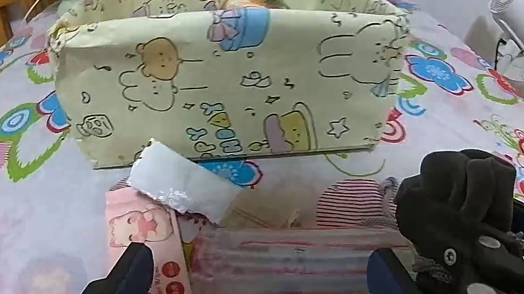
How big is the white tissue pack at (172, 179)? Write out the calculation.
True size ≈ 5.6 cm
Edges: (136, 159), (228, 211)
Apparent size = √((228 − 136)² + (211 − 159)²) = 106 px
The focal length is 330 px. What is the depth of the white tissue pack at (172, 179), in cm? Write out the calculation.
Depth = focal length × true size ÷ apparent size = 330 × 5.6 ÷ 106 = 17.4 cm
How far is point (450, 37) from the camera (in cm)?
41.2
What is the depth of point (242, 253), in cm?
15.5
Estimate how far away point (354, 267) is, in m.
0.15
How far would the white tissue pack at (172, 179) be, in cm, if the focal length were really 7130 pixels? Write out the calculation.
Depth = focal length × true size ÷ apparent size = 7130 × 5.6 ÷ 106 = 376.7 cm
